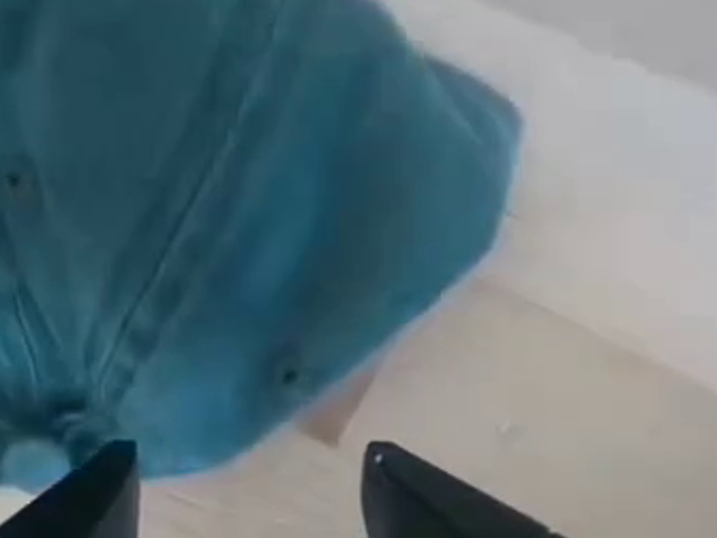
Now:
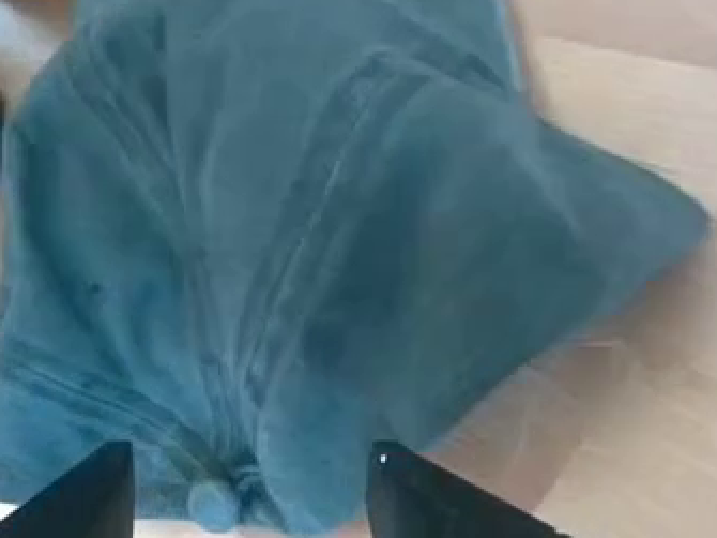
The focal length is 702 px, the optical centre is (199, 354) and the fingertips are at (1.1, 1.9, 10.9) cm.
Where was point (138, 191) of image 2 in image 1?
out of view
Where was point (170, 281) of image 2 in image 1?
out of view
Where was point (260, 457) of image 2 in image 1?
[117, 407]
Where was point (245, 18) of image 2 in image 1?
out of view
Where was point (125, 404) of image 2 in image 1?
out of view
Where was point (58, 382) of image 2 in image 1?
out of view
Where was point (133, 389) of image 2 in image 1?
out of view
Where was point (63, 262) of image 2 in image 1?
out of view
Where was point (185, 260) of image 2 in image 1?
out of view
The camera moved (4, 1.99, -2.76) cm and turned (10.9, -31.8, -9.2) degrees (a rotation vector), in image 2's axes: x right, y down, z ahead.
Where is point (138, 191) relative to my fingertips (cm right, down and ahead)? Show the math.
In image 1: out of view, so can't triangulate
Estimated depth ~ 17.7 cm
Right of the camera = (x - centre x) * depth / focal length = (138 - 199) * 17.7 / 702 = -1.5 cm
Down from the camera = (y - centre y) * depth / focal length = (191 - 354) * 17.7 / 702 = -4.1 cm
Offset = (right, down, depth) - fingertips = (-1.5, -4.1, 17.7) - (1.1, 1.9, 10.9) = (-2.6, -6.0, 6.8) cm
Between the fingers? no
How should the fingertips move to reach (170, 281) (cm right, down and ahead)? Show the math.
In image 1: out of view, so can't triangulate
Estimated depth ~ 17.7 cm
Right of the camera = (x - centre x) * depth / focal length = (170 - 199) * 17.7 / 702 = -0.7 cm
Down from the camera = (y - centre y) * depth / focal length = (281 - 354) * 17.7 / 702 = -1.8 cm
Offset = (right, down, depth) - fingertips = (-0.7, -1.8, 17.7) - (1.1, 1.9, 10.9) = (-1.8, -3.7, 6.8) cm
Between the fingers? no
